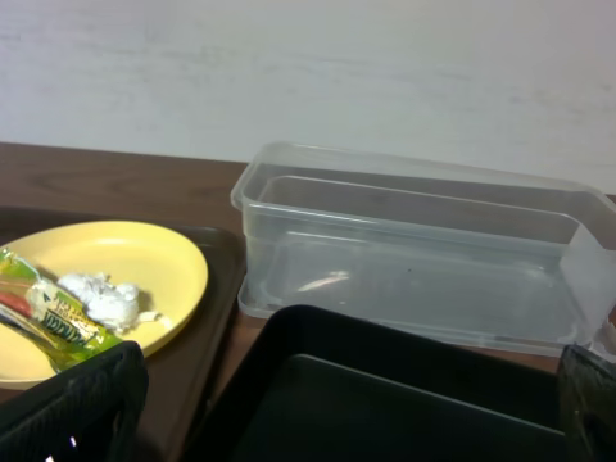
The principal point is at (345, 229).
> Give the coordinates of the wrapper relative to where the fingertips meet when the gripper is closed, in millimetres, camera axes x right, y down, z forward.
[-249, 10, 207]
